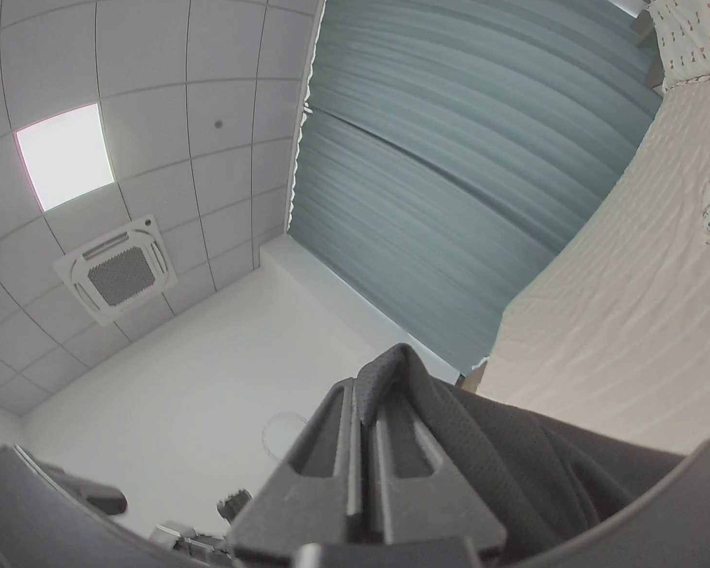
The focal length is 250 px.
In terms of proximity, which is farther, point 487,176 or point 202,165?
point 202,165

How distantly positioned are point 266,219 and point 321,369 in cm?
187.7

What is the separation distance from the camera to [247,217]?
104.39 inches

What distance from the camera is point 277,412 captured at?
2.35m

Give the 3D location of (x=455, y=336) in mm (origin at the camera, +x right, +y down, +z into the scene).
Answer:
(1043, 561, 2505)

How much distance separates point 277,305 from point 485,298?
235.5 centimetres

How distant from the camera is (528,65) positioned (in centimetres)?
96.4

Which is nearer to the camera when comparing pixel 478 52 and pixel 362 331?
pixel 478 52

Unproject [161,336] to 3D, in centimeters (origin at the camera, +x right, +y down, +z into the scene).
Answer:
(-218.4, 65.7, 241.8)

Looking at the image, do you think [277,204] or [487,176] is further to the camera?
[277,204]

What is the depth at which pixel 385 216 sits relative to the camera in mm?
2275

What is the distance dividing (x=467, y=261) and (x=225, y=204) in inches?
92.76

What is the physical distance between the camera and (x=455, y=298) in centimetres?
227.3

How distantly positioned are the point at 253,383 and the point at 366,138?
2.62 m

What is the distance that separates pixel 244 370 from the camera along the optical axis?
8.234 feet

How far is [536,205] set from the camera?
1427 mm

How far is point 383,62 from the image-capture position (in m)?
1.47

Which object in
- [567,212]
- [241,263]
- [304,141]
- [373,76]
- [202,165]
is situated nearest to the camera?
[567,212]

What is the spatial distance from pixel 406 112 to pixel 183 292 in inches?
113.50

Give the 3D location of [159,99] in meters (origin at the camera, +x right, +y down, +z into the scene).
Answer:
(-1.342, -1.192, 1.139)

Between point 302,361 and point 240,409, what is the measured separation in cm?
81.6

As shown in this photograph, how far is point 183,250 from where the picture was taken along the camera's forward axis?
2188 millimetres

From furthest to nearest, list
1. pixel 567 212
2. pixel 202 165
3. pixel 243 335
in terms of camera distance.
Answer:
pixel 243 335
pixel 202 165
pixel 567 212
